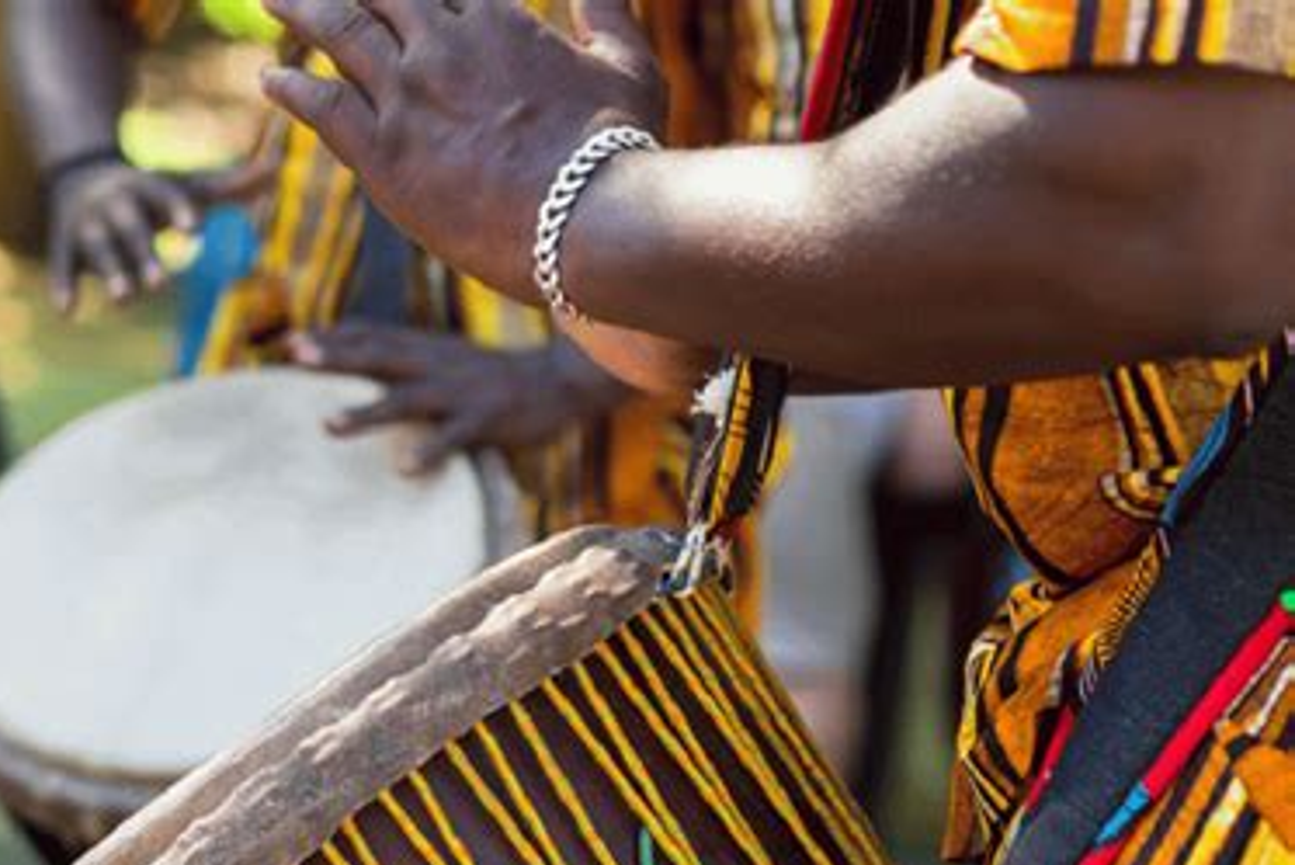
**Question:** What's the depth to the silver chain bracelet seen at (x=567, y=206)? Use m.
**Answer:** I'd say 1.708 m.

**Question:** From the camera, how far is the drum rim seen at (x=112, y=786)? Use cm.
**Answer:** About 242.9 cm.

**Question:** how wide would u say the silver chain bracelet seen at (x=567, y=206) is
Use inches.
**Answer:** Looks like 0.5 in.

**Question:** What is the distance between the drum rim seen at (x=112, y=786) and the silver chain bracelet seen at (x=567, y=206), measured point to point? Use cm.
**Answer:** Roughly 80.0 cm in a straight line.

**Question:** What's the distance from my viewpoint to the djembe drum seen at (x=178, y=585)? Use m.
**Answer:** Around 2.520 m.

